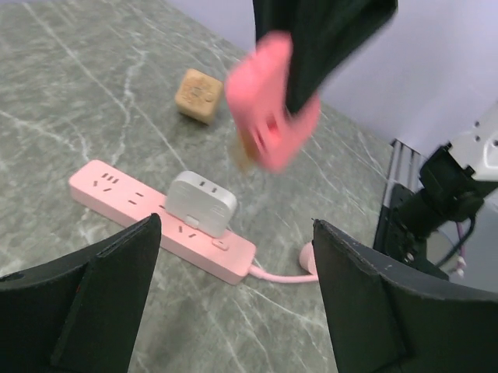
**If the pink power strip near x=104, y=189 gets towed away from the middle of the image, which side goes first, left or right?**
Left.

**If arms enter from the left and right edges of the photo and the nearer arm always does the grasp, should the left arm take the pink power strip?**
Yes.

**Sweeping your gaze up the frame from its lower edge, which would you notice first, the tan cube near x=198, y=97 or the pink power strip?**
The pink power strip.

